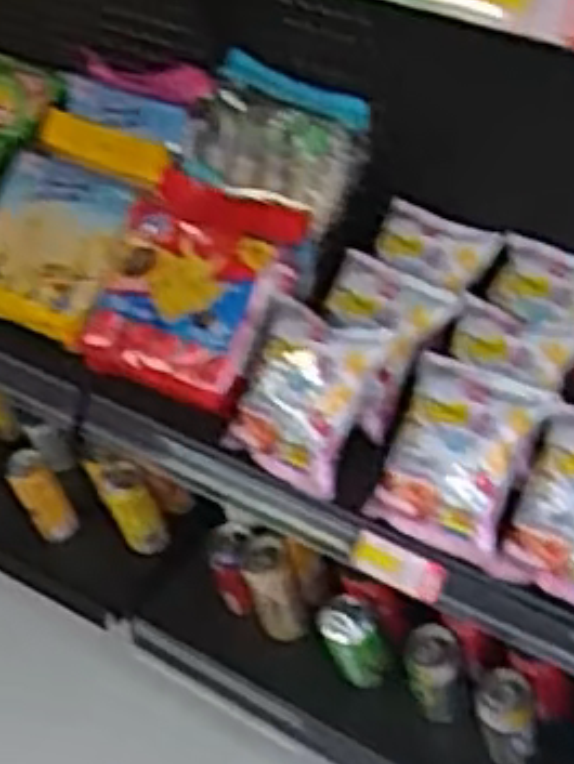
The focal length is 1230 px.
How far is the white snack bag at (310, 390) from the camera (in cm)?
123.8
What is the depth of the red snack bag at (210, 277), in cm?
131.0
